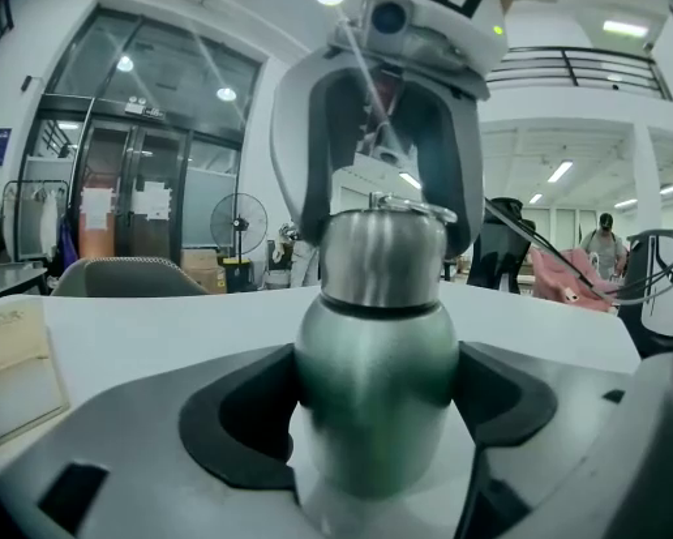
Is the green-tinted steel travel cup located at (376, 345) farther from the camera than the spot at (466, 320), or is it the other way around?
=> The spot at (466, 320) is deeper.
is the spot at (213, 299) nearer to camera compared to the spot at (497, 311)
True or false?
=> False.
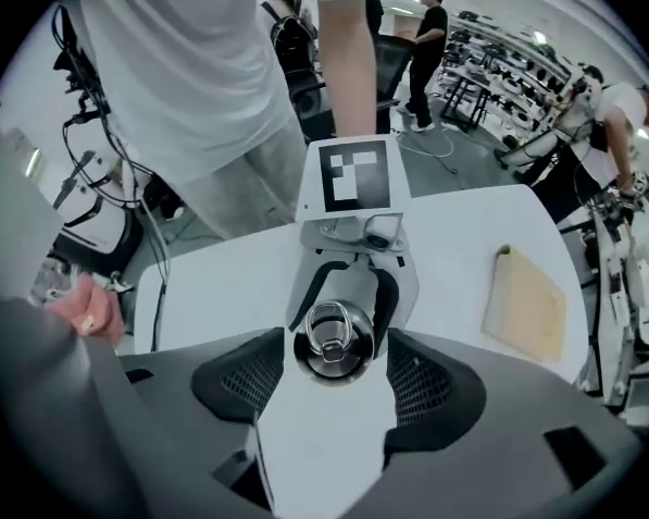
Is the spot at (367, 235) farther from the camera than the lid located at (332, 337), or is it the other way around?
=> The spot at (367, 235) is deeper.
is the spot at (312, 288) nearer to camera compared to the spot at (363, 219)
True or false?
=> False.
